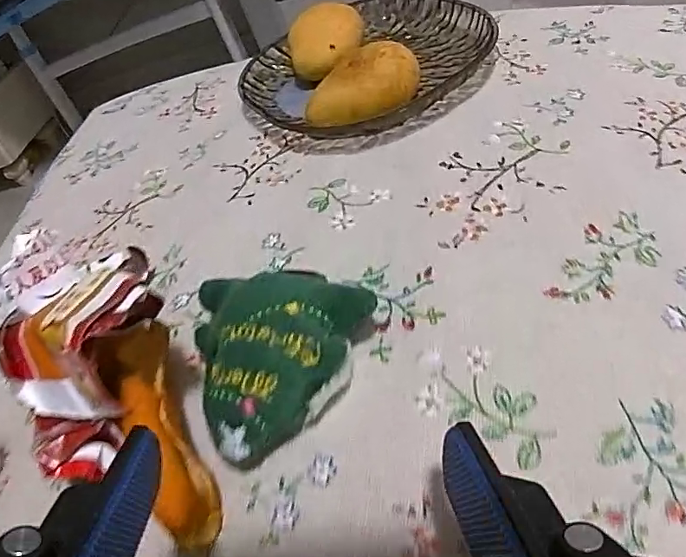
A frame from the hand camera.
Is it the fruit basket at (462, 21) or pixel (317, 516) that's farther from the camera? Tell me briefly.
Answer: The fruit basket at (462, 21) lies farther out.
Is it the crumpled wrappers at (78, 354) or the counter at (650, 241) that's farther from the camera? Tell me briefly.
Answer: The counter lies farther out.
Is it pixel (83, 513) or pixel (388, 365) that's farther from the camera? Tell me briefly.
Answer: Pixel (388, 365) lies farther out.
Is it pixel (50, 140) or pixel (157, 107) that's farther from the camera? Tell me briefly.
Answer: Pixel (50, 140) lies farther out.
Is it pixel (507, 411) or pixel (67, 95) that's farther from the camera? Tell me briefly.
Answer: Pixel (67, 95) lies farther out.
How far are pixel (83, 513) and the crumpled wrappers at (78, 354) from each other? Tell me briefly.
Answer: Around 0.073 m.
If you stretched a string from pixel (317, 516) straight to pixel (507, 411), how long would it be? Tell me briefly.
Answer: Around 0.064 m, point to point.
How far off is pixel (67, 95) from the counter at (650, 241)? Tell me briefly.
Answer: That's roughly 1.647 m.
